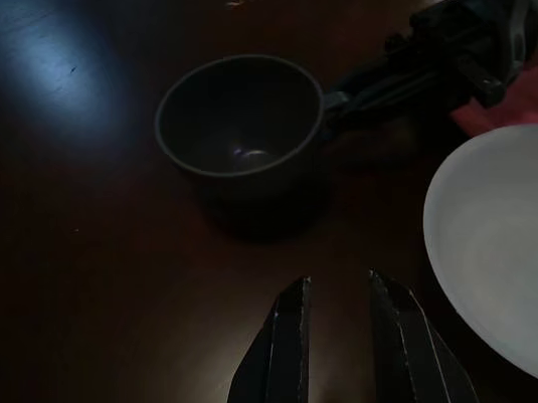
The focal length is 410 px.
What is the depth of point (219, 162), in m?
0.277
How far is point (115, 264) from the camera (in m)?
0.256
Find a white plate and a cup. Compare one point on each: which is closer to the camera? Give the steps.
White plate: at (537, 255), depth ≈ 24.5 cm
Cup: at (240, 120), depth ≈ 27.8 cm
Compare the depths: 24.5 < 27.8
Answer: white plate
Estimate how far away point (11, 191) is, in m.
0.288
